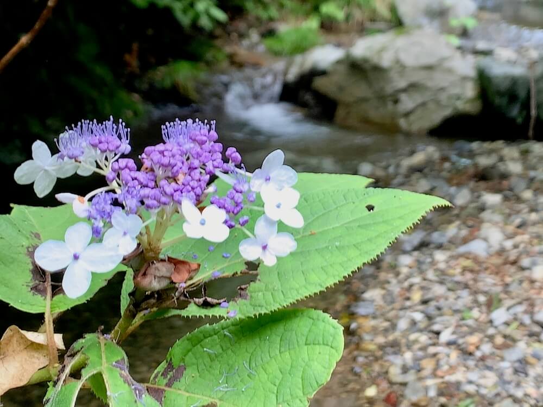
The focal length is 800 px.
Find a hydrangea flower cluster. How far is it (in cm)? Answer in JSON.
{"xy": [158, 197], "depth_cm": 27.5}
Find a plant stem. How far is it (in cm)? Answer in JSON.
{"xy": [49, 324], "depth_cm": 31.5}
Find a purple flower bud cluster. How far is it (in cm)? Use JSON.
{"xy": [94, 139], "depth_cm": 28.8}
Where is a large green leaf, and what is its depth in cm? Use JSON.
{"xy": [319, 243], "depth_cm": 32.3}
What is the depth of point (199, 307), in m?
0.317
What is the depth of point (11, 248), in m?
0.339
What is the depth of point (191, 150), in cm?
29.2
